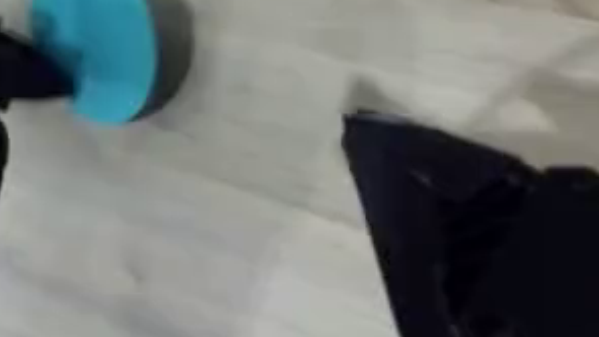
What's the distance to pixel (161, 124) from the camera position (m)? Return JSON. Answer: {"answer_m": 0.461}
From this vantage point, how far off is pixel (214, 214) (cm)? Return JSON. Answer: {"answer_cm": 45.6}
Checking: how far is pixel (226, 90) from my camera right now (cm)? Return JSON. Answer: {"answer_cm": 44.4}
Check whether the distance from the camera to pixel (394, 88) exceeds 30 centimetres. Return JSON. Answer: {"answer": true}
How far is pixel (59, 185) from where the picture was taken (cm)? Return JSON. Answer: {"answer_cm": 48.9}
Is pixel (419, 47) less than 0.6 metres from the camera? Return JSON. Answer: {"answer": true}
